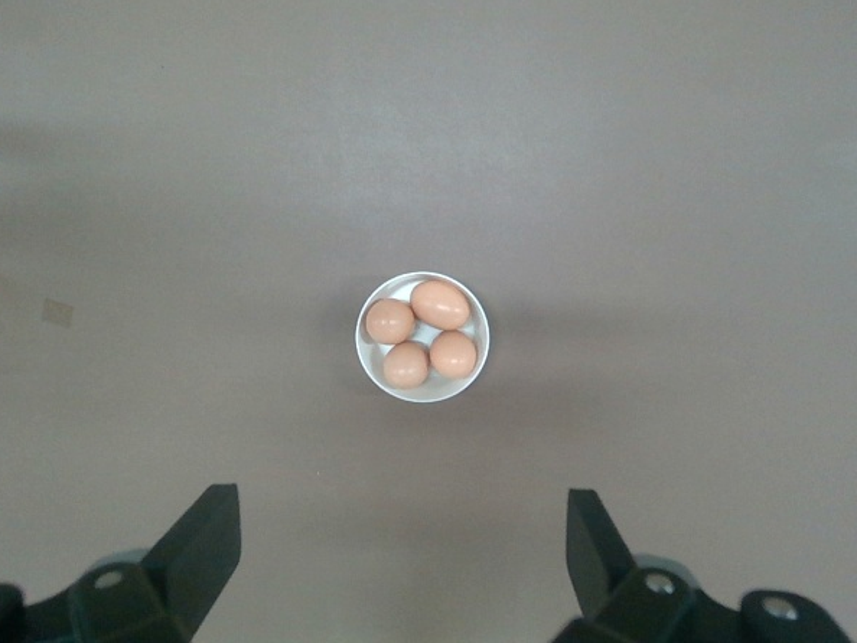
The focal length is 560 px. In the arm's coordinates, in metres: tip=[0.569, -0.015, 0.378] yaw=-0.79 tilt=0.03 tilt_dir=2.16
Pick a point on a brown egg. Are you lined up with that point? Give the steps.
Brown egg: at (436, 300)
Where the gripper would land: (438, 323)
Error right in the picture ≈ -0.002 m
Error up in the picture ≈ 0.021 m
Picture right, in the arm's axes = (cos(yaw), sin(yaw)) = (cos(-0.79), sin(-0.79)) = (0.704, -0.710)
Picture up, in the arm's axes = (-sin(yaw), cos(yaw)) = (0.710, 0.704)
Move = error right × picture right + error up × picture up = -0.002 × (0.704, -0.710) + 0.021 × (0.710, 0.704) = (0.014, 0.016) m
Goal = tip + move = (0.569, -0.015) + (0.014, 0.016) = (0.583, 0.001) m
Distance to move = √(0.014² + 0.016²) = 0.021 m
Lined up (within 0.02 m)? 0.021 ≥ 0.02, so no
